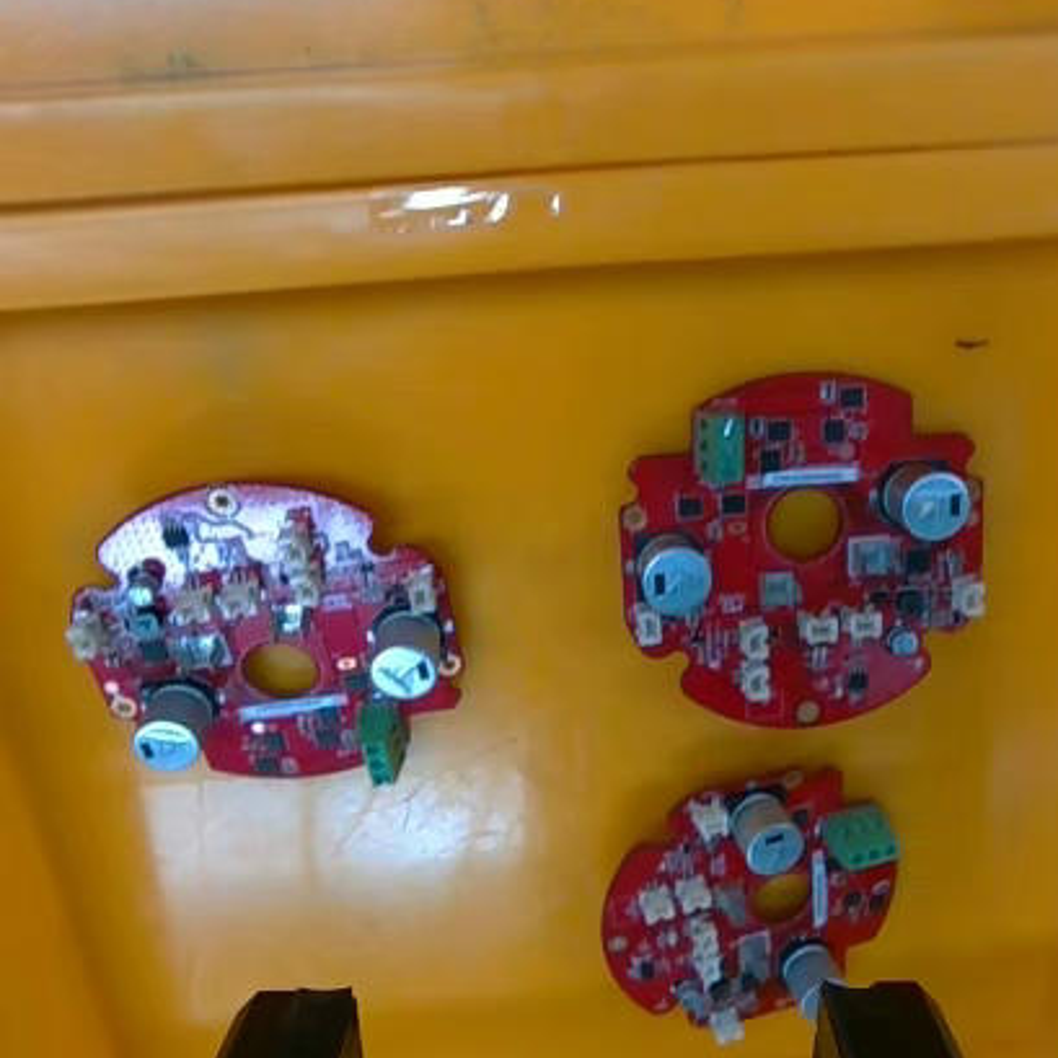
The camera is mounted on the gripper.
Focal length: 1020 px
In reality, the smallest-looking board is 9.1 cm wide.
